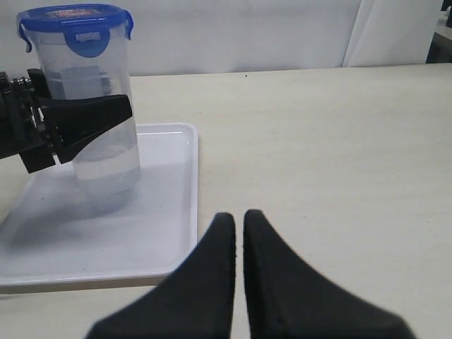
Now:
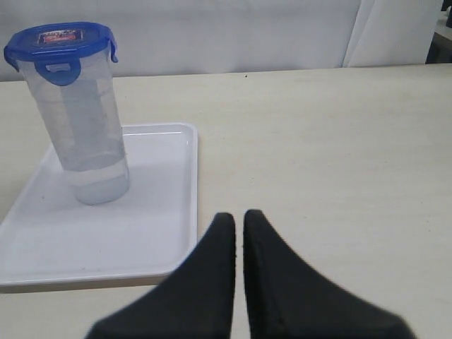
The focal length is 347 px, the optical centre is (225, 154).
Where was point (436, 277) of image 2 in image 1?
[435, 278]
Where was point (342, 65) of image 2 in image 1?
[342, 64]
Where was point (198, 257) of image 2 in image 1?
on the gripper
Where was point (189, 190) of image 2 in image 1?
[189, 190]
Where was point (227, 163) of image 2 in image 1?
[227, 163]
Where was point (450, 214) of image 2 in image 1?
[449, 214]
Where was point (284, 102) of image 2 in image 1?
[285, 102]
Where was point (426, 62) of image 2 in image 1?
[426, 62]
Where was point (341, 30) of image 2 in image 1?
[341, 30]
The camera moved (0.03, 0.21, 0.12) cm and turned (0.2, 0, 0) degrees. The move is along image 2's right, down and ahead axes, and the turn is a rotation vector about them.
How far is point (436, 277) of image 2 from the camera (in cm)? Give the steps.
Match in image 1: (435, 278)
Lens distortion: small
With the camera's turn undone = (435, 278) rotated by (-0.2, 0, 0) degrees = (435, 279)
Shift in y = 279 - 277 = 2 px, too small to triangulate
Depth by eye ≈ 31.2 cm
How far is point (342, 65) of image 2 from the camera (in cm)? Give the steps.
Match in image 1: (342, 64)
Lens distortion: small
With the camera's turn undone = (342, 64) rotated by (-0.2, 0, 0) degrees = (342, 65)
Shift in x = 342 - 342 = 0 px, too small to triangulate
Depth by eye ≈ 70.8 cm
